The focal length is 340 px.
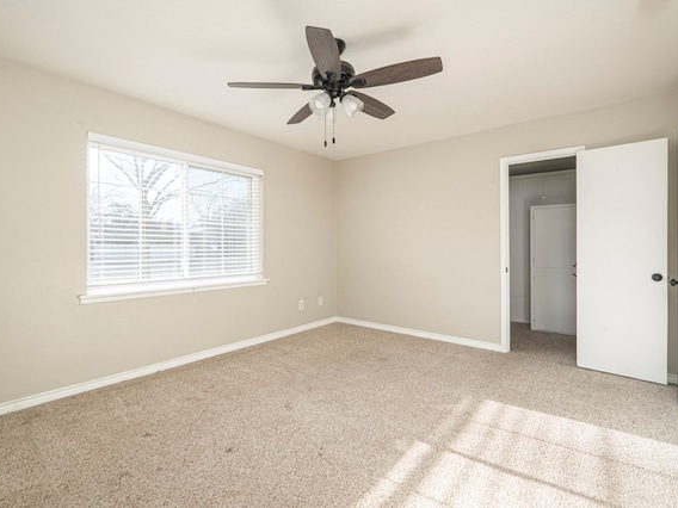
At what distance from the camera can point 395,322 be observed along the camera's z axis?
188 inches

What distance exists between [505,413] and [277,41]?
3009mm

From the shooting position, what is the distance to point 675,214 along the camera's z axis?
3030 millimetres

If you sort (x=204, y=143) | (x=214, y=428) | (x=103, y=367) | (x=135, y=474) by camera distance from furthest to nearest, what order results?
(x=204, y=143) > (x=103, y=367) > (x=214, y=428) > (x=135, y=474)

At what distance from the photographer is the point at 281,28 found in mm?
2083

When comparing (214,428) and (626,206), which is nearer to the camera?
(214,428)

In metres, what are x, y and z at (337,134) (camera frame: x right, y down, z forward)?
(-0.03, -1.43, 4.02)

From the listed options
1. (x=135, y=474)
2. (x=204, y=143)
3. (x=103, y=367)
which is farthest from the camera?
(x=204, y=143)

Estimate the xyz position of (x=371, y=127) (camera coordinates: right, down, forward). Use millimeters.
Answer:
(361, -1424, 3804)

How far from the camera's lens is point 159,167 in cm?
327

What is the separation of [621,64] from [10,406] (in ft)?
16.9

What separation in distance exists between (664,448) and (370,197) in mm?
3816

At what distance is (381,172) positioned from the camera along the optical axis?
191 inches

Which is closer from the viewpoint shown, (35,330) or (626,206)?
(35,330)

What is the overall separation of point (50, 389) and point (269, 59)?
119 inches

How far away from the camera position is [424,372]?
10.7ft

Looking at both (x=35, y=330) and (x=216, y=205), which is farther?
(x=216, y=205)

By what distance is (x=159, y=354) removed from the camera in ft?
10.6

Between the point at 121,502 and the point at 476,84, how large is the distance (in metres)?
3.60

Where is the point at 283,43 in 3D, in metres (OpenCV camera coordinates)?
(-0.37, -1.40, 2.24)

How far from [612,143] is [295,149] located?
3.49m

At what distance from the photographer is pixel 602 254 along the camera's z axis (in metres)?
3.22

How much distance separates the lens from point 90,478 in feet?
5.59
